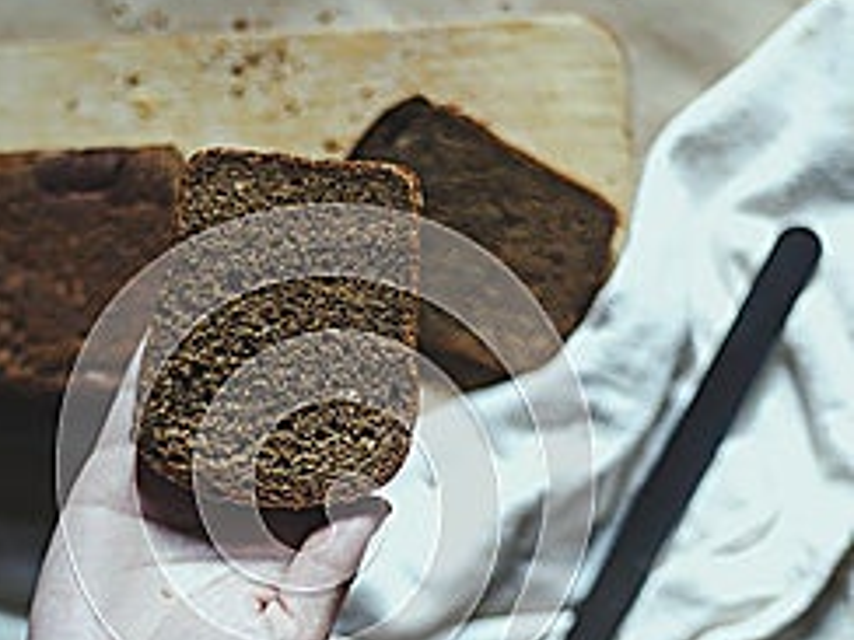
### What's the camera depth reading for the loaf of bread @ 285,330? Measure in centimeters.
roughly 92.2 cm

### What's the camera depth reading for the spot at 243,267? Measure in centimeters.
roughly 92.9 cm

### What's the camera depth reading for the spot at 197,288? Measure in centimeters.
roughly 92.6 cm

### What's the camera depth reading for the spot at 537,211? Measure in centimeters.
roughly 105.9 cm

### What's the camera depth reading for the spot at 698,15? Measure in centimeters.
roughly 111.9 cm

